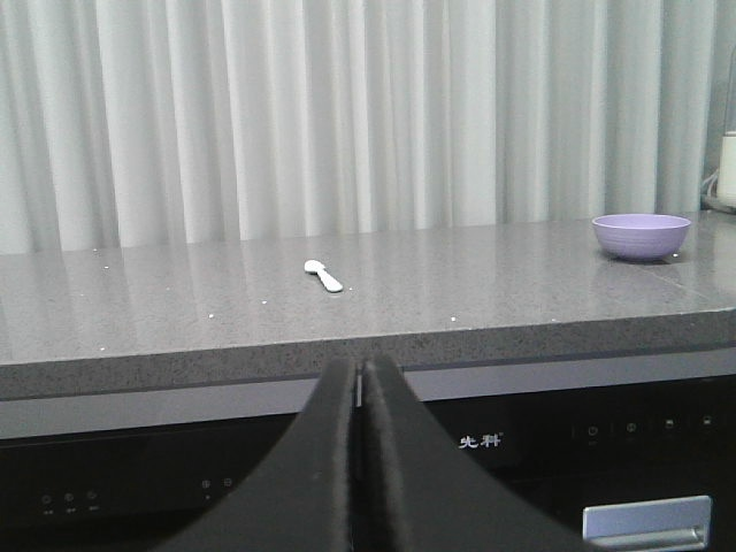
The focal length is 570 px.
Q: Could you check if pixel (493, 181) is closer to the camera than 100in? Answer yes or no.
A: Yes.
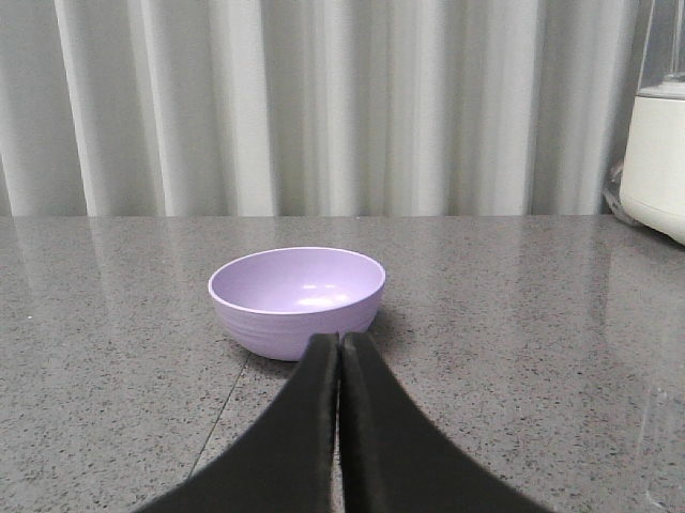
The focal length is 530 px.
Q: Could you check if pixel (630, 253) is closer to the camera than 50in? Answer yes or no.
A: Yes.
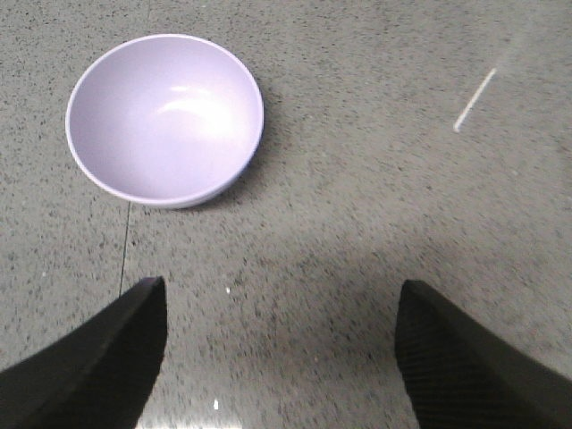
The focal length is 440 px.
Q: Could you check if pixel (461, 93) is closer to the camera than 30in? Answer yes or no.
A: Yes.
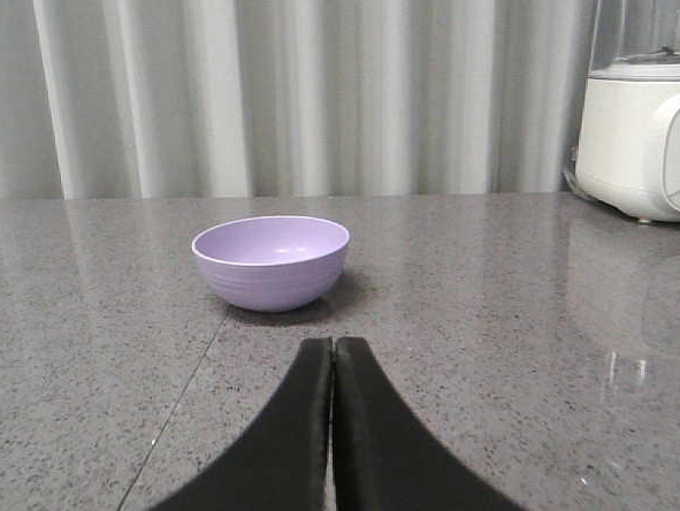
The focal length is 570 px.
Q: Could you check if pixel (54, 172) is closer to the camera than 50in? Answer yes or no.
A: Yes.
